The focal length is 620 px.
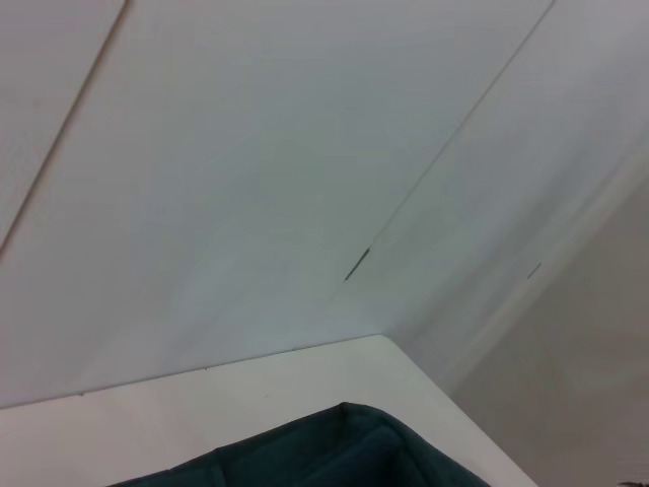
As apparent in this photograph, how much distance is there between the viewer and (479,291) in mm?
1077

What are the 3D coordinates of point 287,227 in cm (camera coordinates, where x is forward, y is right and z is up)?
(48.8, -2.4, 1.5)

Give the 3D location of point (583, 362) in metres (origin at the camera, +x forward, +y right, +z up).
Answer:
(1.529, 0.650, -0.285)

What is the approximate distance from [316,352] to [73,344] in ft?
1.153

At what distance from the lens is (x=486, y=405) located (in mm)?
1661

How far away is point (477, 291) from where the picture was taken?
41.95 inches

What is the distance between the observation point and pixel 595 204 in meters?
1.231

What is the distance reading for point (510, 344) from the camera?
1621 millimetres

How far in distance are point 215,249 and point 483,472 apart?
0.474m

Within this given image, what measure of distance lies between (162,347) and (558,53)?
458 millimetres

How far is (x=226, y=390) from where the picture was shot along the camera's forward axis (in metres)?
0.563

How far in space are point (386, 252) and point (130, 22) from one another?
43.1 centimetres

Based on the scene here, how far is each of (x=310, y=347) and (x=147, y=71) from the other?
46.9 cm

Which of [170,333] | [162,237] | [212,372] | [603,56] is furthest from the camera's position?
[603,56]

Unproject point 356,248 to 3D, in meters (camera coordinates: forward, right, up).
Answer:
(0.604, 0.037, -0.002)

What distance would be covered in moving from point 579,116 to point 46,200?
2.189 ft

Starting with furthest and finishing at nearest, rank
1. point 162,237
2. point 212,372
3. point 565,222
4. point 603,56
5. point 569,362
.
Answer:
point 569,362, point 565,222, point 603,56, point 212,372, point 162,237

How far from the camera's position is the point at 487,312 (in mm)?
1249

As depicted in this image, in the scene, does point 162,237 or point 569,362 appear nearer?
point 162,237

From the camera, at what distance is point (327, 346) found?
0.744m

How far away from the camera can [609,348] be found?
1497 millimetres

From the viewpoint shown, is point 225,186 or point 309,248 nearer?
point 225,186

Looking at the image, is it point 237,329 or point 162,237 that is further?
point 237,329
